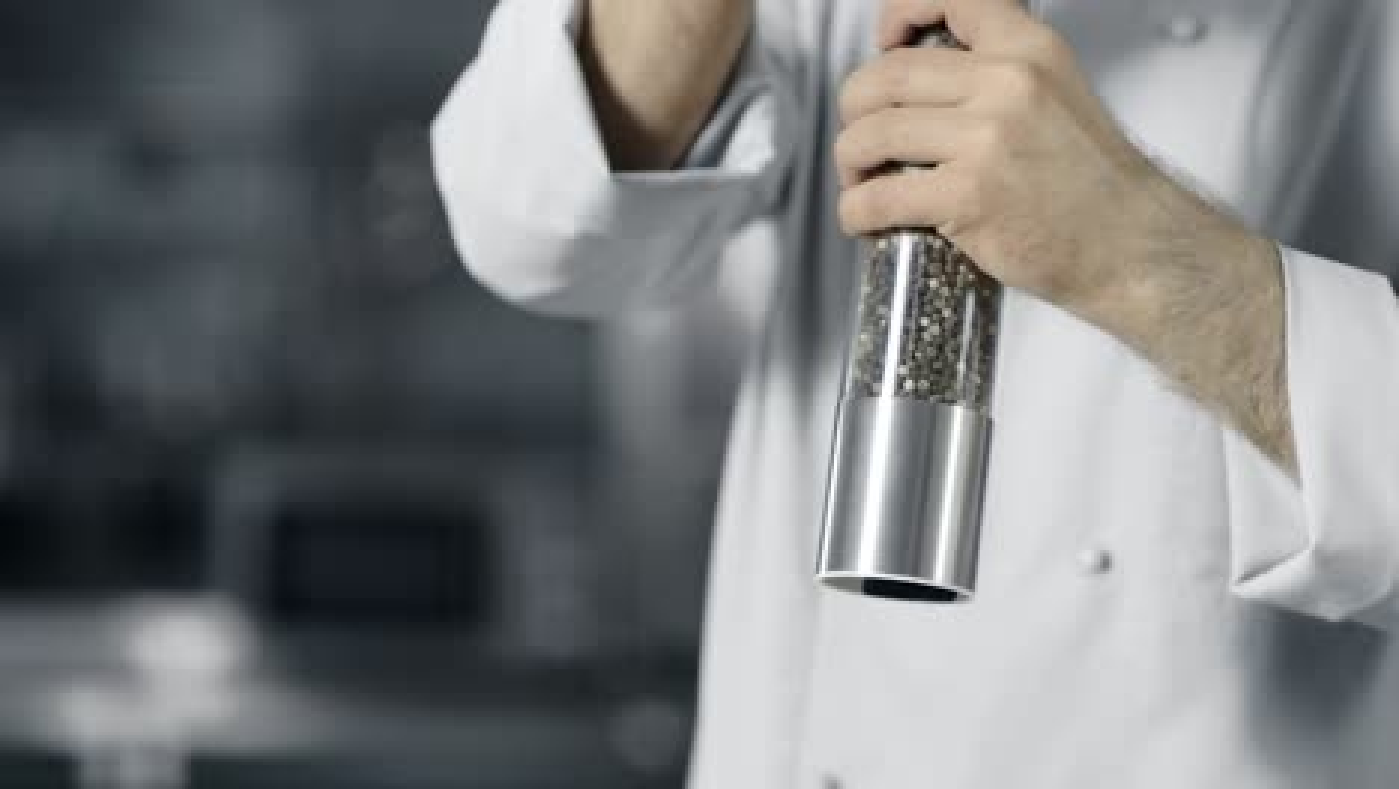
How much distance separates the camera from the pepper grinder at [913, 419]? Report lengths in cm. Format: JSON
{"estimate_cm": 108.4}
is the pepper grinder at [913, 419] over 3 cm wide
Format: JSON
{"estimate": true}
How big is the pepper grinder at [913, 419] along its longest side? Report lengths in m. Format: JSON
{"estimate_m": 0.195}
